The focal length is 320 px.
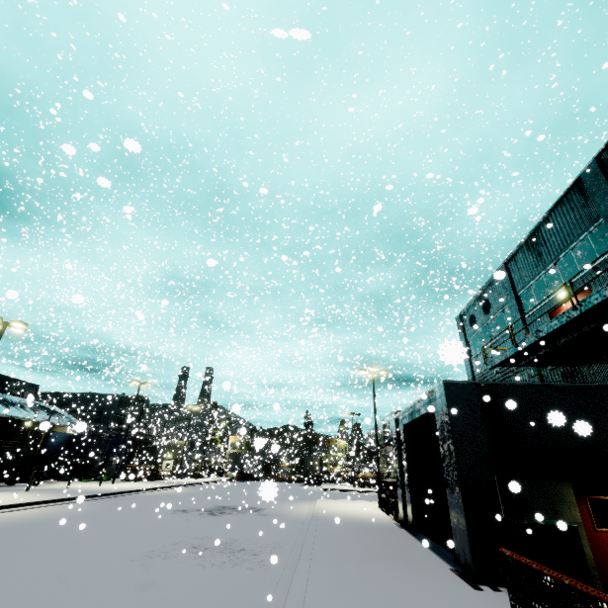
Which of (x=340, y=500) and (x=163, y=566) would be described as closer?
(x=163, y=566)

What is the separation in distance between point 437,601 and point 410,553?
434 centimetres

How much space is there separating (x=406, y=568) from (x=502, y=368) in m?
17.0

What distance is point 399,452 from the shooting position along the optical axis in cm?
1623

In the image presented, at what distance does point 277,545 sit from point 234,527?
3.86m

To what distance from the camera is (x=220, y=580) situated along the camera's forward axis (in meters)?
7.93

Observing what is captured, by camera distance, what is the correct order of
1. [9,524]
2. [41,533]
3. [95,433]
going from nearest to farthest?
[41,533] → [9,524] → [95,433]

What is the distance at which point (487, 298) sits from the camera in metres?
23.5

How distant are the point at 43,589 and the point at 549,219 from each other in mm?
23957

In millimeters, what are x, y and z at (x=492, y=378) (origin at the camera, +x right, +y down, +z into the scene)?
(13559, 5346, 22798)

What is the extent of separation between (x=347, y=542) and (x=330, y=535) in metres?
1.27

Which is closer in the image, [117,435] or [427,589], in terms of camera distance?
[427,589]

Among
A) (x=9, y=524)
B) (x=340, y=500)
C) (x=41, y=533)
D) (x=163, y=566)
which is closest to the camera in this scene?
(x=163, y=566)

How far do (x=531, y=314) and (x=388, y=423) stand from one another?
43.2m

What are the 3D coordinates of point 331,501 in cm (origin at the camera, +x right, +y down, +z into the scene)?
(218, 1556, 2497)

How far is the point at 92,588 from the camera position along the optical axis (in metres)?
7.08

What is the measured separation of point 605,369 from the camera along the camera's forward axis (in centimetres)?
1358

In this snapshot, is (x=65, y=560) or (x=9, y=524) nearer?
(x=65, y=560)

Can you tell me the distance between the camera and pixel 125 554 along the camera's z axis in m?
9.75

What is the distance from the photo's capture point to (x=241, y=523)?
15.7 meters

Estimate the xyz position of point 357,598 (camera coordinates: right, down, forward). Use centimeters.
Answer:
(109, 603, 651)

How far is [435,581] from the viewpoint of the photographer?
7.75 m

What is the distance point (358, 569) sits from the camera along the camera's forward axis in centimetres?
837
